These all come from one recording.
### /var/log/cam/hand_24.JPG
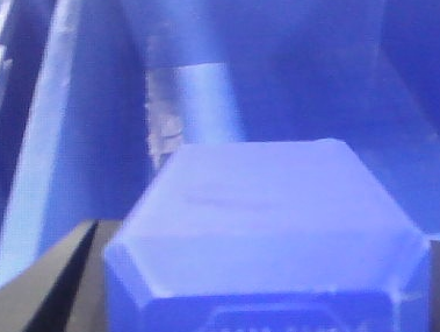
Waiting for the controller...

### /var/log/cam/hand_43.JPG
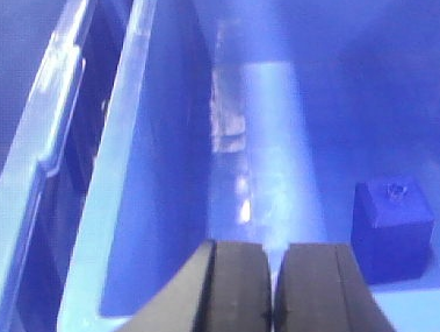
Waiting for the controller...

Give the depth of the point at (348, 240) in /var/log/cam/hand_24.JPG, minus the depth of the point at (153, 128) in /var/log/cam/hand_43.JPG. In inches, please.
-12.3 inches.
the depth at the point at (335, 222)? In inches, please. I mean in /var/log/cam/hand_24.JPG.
Roughly 3.2 inches.
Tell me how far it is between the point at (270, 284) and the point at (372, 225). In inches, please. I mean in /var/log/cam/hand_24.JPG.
Roughly 0.7 inches.
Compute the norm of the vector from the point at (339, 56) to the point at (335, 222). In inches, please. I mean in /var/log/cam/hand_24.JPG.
Roughly 24.4 inches.
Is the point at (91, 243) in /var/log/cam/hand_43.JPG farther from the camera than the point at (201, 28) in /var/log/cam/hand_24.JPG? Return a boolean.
False
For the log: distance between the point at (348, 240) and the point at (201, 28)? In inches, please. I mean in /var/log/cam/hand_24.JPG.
Roughly 23.5 inches.
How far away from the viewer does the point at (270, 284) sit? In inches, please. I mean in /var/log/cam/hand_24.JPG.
Roughly 2.7 inches.
